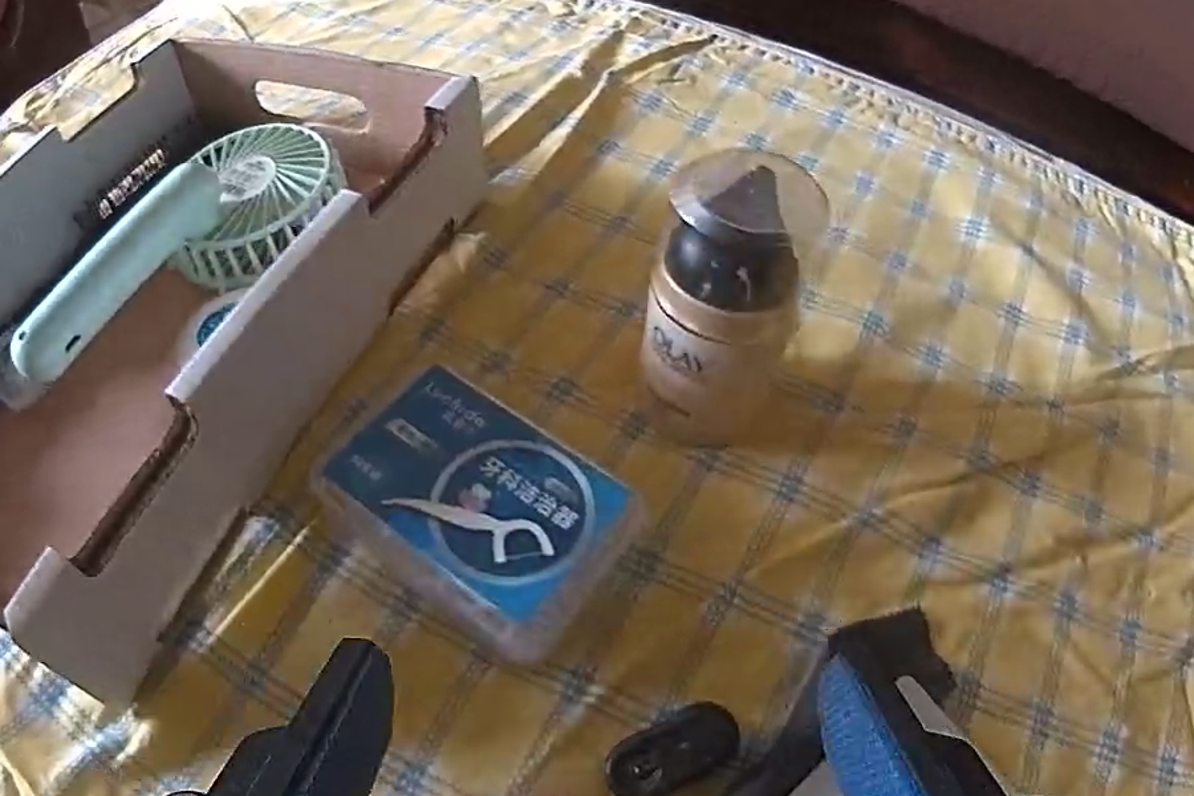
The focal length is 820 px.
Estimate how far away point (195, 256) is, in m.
0.289
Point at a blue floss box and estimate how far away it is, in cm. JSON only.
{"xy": [482, 508], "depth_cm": 23.0}
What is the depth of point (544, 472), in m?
0.238
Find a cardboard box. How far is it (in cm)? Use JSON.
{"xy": [124, 621], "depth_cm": 19.8}
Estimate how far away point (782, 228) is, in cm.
21.5
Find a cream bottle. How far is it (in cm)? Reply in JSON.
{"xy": [727, 316], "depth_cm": 23.3}
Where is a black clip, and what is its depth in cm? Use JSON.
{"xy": [674, 750], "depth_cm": 21.5}
